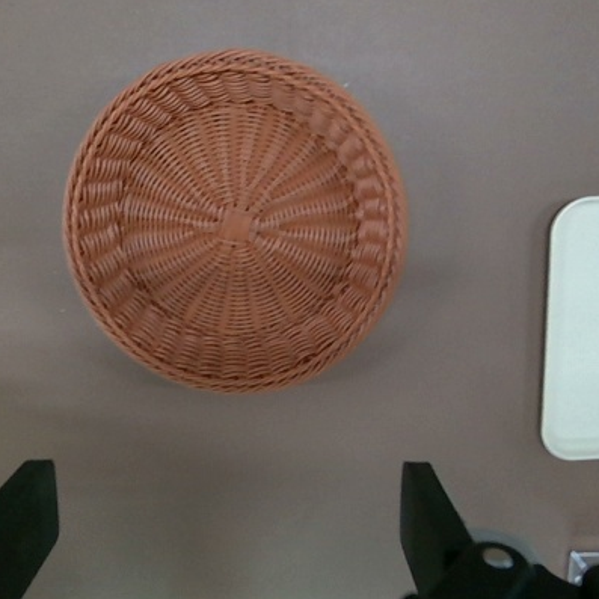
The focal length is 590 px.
### how far till the fingertips are even with the empty basket at x=234, y=221
0.388 metres

### My hand camera: how far up or down to the empty basket at x=234, y=221 from my aim?
0.045 metres up

